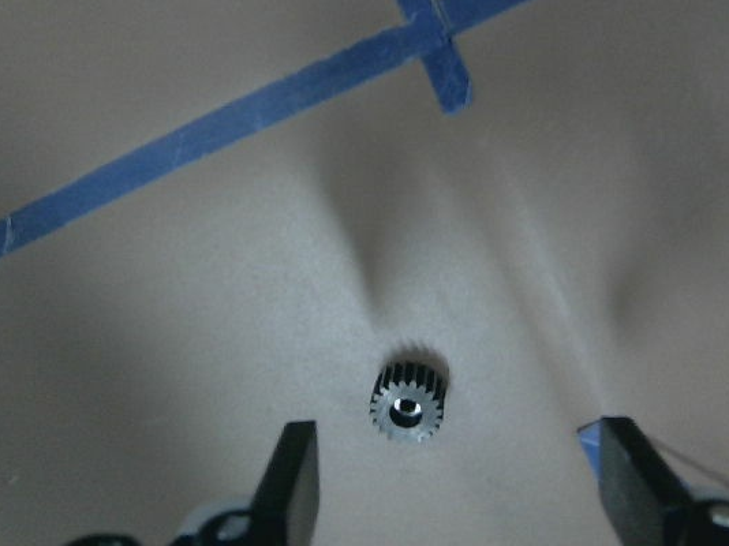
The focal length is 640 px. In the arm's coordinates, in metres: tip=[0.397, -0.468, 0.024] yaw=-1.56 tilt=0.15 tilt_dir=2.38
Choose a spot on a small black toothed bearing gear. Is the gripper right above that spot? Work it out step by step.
Small black toothed bearing gear: pixel (408, 389)
Where the gripper would land: (459, 387)
Offset right in the picture ≈ -0.015 m
Offset up in the picture ≈ 0.005 m
Picture right, in the arm's axes = (cos(yaw), sin(yaw)) = (cos(-1.56), sin(-1.56)) = (0.011, -1.000)
Picture up, in the arm's axes = (-sin(yaw), cos(yaw)) = (1.000, 0.011)
Move = offset right * picture right + offset up * picture up = -0.015 * (0.011, -1.000) + 0.005 * (1.000, 0.011) = (0.005, 0.015) m
Goal = tip + move = (0.397, -0.468) + (0.005, 0.015) = (0.402, -0.453) m
Length of the move = sqrt(0.005^2 + 0.015^2) = 0.016 m
Lined up (within 0.02 m)? 0.016 < 0.02, so yes
